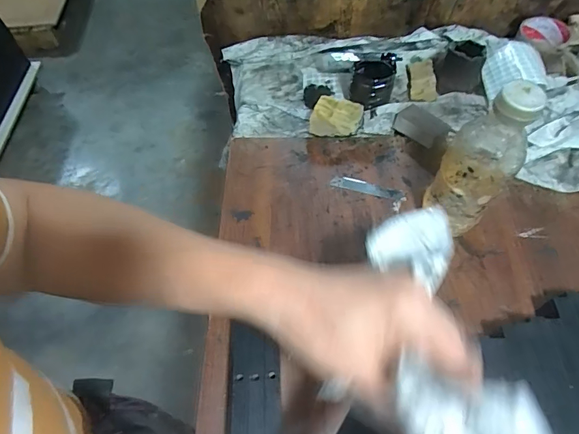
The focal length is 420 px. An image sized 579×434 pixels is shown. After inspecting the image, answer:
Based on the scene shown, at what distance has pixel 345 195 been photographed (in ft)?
1.85

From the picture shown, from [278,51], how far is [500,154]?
44.0 cm

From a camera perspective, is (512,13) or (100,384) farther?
(512,13)

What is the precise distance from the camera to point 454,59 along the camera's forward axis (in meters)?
0.62

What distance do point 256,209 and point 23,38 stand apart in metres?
2.19

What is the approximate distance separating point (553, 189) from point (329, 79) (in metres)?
0.36

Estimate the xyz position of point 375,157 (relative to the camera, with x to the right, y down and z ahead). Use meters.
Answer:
(0.121, -0.084, 0.594)

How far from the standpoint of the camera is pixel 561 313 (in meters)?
0.43

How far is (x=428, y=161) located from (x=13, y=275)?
1.614 feet

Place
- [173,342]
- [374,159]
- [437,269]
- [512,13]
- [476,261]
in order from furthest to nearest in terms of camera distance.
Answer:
[173,342] > [512,13] > [374,159] > [476,261] > [437,269]

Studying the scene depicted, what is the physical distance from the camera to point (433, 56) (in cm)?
68.1

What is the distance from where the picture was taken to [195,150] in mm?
1891

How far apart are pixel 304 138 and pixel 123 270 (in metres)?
0.39

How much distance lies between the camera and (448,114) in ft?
2.08

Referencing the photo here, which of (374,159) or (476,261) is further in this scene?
(374,159)

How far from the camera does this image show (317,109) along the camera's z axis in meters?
0.60

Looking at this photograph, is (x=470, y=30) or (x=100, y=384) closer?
(x=100, y=384)

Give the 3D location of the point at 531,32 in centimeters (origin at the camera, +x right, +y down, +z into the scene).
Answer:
(40.2, -30.8, 70.2)

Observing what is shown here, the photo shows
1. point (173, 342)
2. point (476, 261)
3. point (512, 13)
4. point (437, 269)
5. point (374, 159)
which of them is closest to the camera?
point (437, 269)

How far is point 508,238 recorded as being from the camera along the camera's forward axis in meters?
0.52

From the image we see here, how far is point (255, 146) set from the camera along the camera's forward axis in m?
0.61

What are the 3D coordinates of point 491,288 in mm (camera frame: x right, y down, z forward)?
(236, 83, 491)

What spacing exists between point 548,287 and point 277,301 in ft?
1.29
